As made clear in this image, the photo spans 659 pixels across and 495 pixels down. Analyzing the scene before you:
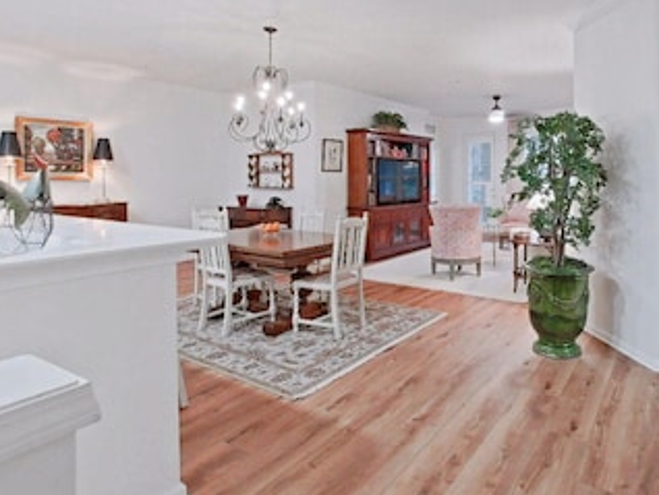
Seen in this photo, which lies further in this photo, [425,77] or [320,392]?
[425,77]

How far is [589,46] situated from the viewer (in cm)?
314

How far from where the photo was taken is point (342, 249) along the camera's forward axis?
386 centimetres

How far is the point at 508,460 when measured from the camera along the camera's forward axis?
2157mm

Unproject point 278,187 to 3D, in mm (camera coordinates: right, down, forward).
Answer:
(-593, -913, 6970)

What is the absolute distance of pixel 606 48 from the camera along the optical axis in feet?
9.50

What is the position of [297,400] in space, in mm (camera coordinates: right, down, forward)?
(-112, 826, 2925)

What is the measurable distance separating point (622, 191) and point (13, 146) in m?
5.91

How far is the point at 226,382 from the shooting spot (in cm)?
328

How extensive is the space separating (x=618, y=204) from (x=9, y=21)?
16.5 ft

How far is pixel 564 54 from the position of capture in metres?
4.17

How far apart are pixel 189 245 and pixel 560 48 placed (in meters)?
3.87

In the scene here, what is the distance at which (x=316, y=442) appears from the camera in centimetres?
251

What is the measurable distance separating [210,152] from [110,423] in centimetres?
585

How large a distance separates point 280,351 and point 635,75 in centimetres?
310

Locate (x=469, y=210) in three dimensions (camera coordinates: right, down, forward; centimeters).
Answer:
(173, -47, 543)

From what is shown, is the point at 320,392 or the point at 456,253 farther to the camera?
the point at 456,253

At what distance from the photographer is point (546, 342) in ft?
10.4

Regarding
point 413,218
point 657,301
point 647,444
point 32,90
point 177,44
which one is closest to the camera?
point 647,444

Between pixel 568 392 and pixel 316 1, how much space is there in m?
3.10

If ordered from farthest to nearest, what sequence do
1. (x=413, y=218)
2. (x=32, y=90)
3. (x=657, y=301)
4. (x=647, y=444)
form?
(x=413, y=218) > (x=32, y=90) > (x=657, y=301) > (x=647, y=444)

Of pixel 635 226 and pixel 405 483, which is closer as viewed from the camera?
pixel 405 483

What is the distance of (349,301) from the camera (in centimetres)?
475
